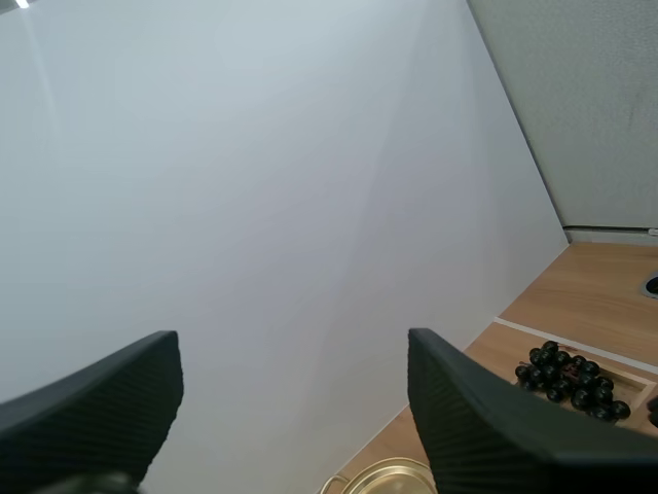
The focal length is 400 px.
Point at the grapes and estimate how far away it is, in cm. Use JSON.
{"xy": [571, 382], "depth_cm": 54.7}
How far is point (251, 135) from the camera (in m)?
0.57
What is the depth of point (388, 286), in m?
0.68
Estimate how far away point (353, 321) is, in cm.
66.1
